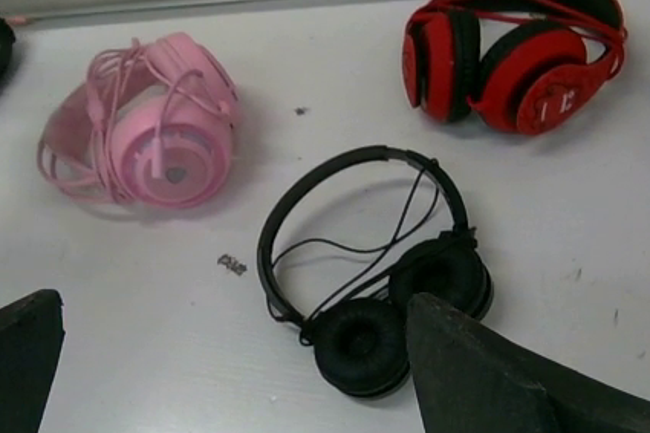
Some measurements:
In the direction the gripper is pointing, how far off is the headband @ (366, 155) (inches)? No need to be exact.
About 10 inches along the axis.
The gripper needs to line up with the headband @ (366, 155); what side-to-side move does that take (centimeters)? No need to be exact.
My estimate is 9 centimeters to the right.
